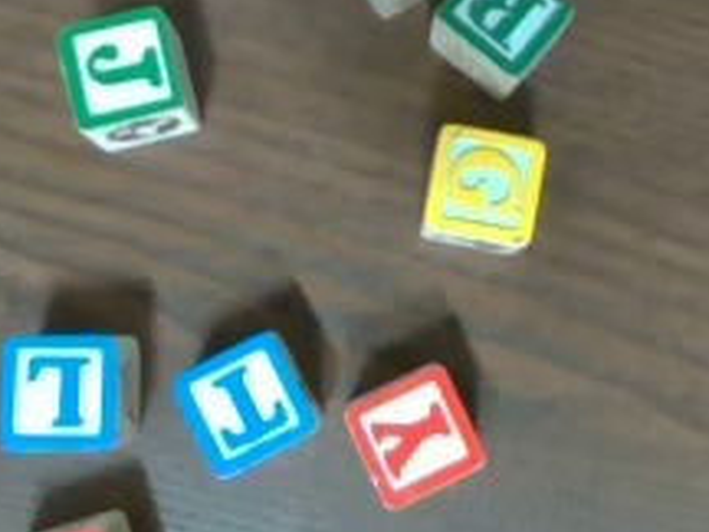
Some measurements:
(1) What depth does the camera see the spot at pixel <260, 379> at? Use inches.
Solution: Looks like 11.4 in.
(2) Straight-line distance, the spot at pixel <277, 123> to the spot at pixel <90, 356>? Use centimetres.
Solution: Roughly 8.8 cm in a straight line.
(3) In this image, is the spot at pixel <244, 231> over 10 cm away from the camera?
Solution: Yes
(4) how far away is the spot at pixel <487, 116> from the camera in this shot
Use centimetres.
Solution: 32.4 cm, roughly.
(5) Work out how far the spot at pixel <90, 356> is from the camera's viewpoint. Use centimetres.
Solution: It's 29.0 cm away.
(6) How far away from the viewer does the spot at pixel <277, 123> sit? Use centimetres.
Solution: I'd say 32.5 cm.
